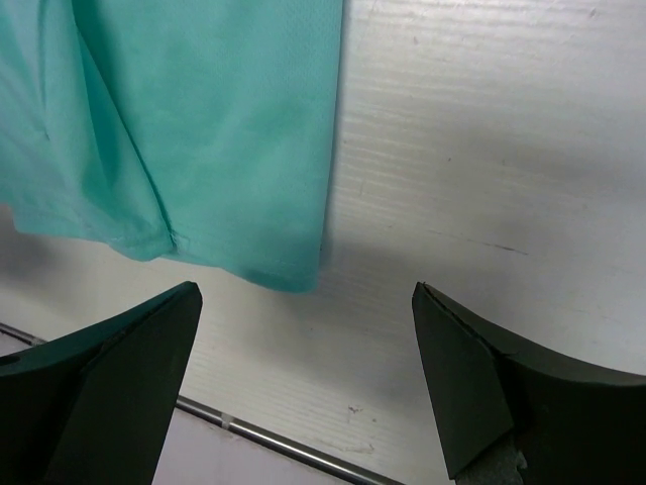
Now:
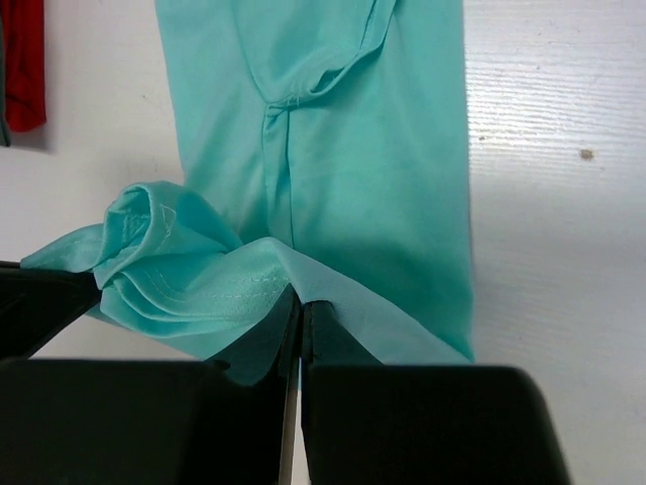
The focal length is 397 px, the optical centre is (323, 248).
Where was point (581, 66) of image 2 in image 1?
out of view
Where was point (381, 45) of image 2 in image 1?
out of view
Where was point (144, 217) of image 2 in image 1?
out of view
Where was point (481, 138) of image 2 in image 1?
out of view
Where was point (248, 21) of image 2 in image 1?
out of view
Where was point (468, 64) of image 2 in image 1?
out of view
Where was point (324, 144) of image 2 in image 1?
out of view
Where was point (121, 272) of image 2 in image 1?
out of view
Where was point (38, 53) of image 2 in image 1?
out of view
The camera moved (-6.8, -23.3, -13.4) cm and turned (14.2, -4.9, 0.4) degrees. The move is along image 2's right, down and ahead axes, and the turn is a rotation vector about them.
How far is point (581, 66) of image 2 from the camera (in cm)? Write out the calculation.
Same point in image 1: out of view, so can't triangulate
Estimated depth ~ 20.7 cm
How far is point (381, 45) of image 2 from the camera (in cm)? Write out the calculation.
Same point in image 1: out of view, so can't triangulate
Estimated depth ~ 24.0 cm
